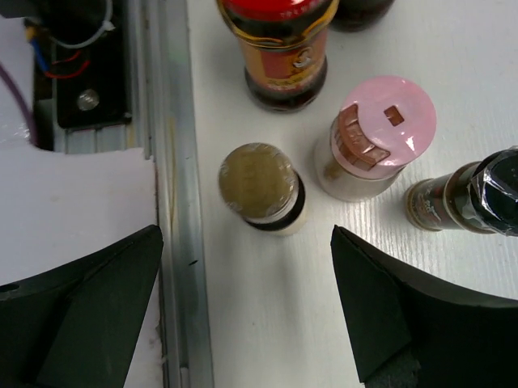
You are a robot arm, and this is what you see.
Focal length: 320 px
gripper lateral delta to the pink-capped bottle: Right by 6.6 cm.
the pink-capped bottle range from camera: 15.2 cm.
